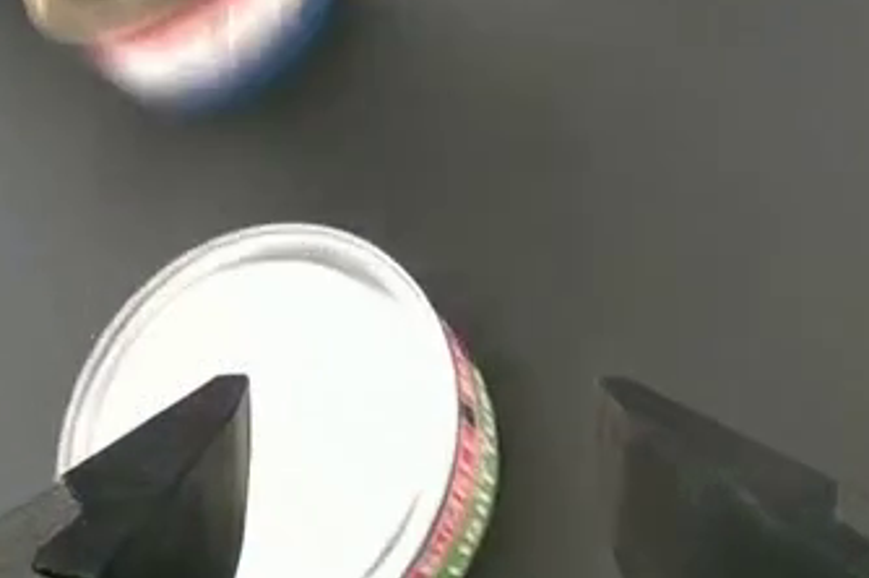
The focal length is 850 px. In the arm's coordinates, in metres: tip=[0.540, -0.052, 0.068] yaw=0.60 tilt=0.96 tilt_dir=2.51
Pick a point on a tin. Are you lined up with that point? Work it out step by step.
Tin: pixel (282, 305)
Spot straight below the gripper: (552, 529)
Gap right in the image ≈ -0.039 m
Gap up in the image ≈ 0.039 m
Image right, in the arm's axes = (cos(yaw), sin(yaw)) = (cos(0.60), sin(0.60)) = (0.825, 0.565)
Image up, in the arm's axes = (-sin(yaw), cos(yaw)) = (-0.565, 0.825)
Move = gap right × image right + gap up × image up = -0.039 × (0.825, 0.565) + 0.039 × (-0.565, 0.825) = (-0.054, 0.010) m
Goal = tip + move = (0.540, -0.052) + (-0.054, 0.010) = (0.486, -0.042) m
Distance to move = √((-0.054)² + 0.010²) = 0.055 m
Lined up (within 0.02 m)? 0.055 ≥ 0.02, so no
